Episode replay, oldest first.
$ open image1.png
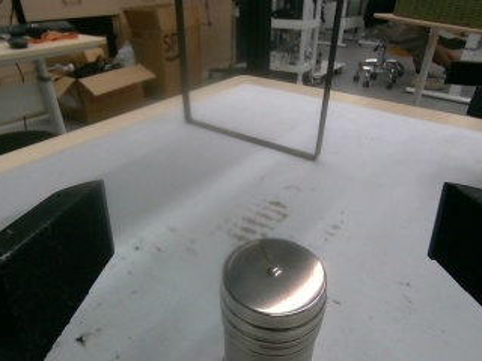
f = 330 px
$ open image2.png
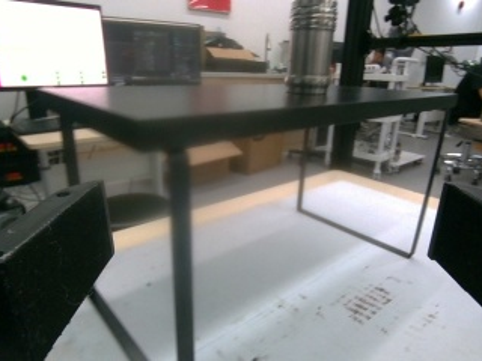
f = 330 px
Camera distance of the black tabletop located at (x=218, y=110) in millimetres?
It's 170 mm away.
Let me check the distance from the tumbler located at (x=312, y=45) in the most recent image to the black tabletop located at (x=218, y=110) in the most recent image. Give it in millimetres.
~158 mm
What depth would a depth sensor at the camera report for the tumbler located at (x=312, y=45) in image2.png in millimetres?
Estimated at 284 mm.
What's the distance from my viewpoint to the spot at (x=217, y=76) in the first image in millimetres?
3087 mm or so.
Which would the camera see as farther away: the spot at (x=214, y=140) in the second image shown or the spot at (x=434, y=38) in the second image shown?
The more distant is the spot at (x=434, y=38) in the second image shown.
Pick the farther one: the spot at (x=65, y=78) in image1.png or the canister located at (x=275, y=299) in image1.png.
That's the spot at (x=65, y=78) in image1.png.
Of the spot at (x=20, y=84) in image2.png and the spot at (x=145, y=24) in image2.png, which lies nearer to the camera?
I'd say the spot at (x=20, y=84) in image2.png.
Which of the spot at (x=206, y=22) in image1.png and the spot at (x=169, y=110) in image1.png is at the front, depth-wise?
the spot at (x=169, y=110) in image1.png
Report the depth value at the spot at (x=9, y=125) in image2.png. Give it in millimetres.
Roughly 1301 mm.
